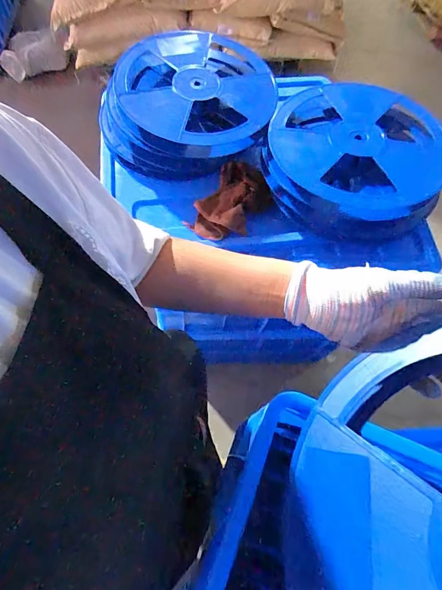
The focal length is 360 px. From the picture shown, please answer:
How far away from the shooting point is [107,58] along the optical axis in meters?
1.86

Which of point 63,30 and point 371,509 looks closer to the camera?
point 371,509

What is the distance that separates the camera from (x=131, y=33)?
173.4 cm

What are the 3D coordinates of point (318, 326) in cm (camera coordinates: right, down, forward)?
(9.7, 2.7, 37.1)

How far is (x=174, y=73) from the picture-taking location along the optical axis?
2.213ft

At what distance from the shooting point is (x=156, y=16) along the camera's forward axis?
1664 mm

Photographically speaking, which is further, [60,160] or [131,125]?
[131,125]

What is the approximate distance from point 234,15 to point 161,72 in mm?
1435

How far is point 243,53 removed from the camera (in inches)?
28.14

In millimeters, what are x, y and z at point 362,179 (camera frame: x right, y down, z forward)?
(253, -213, 635)

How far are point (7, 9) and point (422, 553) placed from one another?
271.8 cm

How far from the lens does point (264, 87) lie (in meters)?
0.68

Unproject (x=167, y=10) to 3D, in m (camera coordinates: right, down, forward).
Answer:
(-0.270, -1.446, 1.623)

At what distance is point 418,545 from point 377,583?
4.1cm

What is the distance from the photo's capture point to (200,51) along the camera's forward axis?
2.307 feet

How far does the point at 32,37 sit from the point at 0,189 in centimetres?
239.7

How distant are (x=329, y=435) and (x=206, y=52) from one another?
0.75 metres

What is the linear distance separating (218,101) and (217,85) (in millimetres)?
42

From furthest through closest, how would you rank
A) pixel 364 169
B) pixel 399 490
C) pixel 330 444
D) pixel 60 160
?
pixel 364 169 → pixel 330 444 → pixel 399 490 → pixel 60 160

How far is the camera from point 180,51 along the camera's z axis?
0.71 meters

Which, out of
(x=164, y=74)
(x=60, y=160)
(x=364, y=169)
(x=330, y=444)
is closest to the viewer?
(x=60, y=160)

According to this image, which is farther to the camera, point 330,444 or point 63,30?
point 63,30

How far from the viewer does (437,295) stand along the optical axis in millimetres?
315
